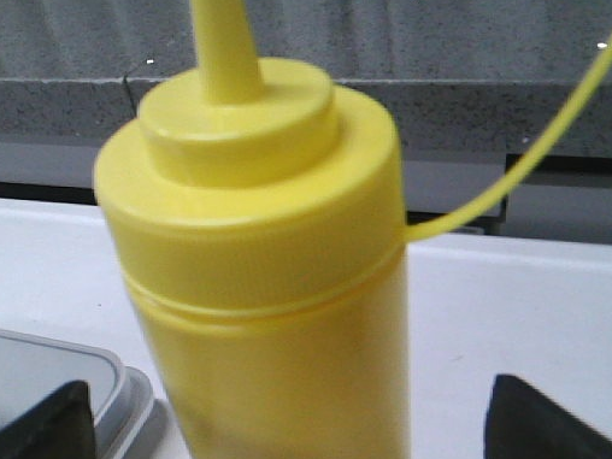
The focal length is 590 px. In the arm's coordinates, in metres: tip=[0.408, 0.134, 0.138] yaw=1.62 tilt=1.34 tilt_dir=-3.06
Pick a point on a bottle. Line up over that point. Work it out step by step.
Bottle: pixel (249, 195)
Where the gripper would land: (305, 422)
Offset right in the image ≈ -0.004 m
Offset up in the image ≈ 0.010 m
Image right, in the arm's axes = (cos(yaw), sin(yaw)) = (cos(1.62), sin(1.62)) = (-0.049, 0.999)
Image up, in the arm's axes = (-sin(yaw), cos(yaw)) = (-0.999, -0.049)
Move = offset right · image right + offset up · image up = -0.004 · (-0.049, 0.999) + 0.010 · (-0.999, -0.049) = (-0.010, -0.004) m
Target = tip + move = (0.408, 0.134) + (-0.010, -0.004) = (0.398, 0.130) m
Distance to move = √((-0.010)² + (-0.004)²) = 0.011 m
Already lined up (within 0.02 m)? 0.011 < 0.02, so yes
